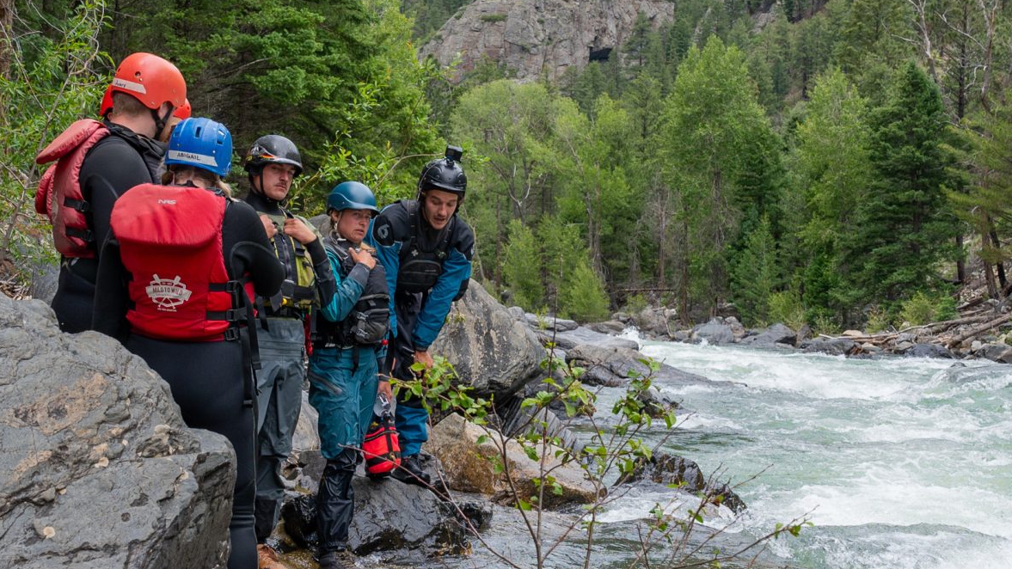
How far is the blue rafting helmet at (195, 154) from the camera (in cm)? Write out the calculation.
Opposite edges: (224, 125), (224, 193)
Actual span ~ 23.1 cm
Span in the image = 193 - 125 = 68 px
Focal length ~ 960 px
Distance from the camera = focal length * actual span / span in the image = 960 * 23.1 / 68 = 326.1 cm
